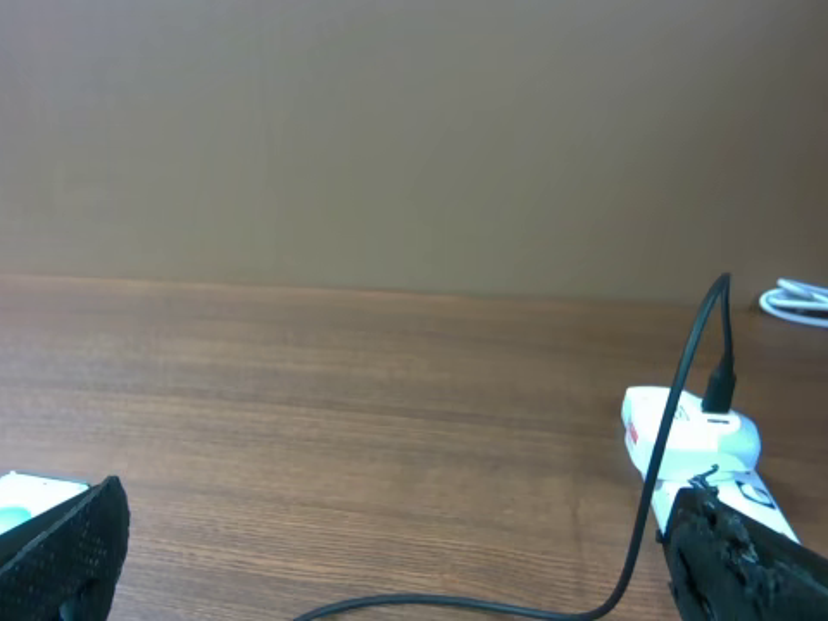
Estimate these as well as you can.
Question: How far would my fingertips travel in a straight line to get to the phone?
A: 34 inches
B: 54 inches
C: 22 inches
D: 14 inches
Answer: D

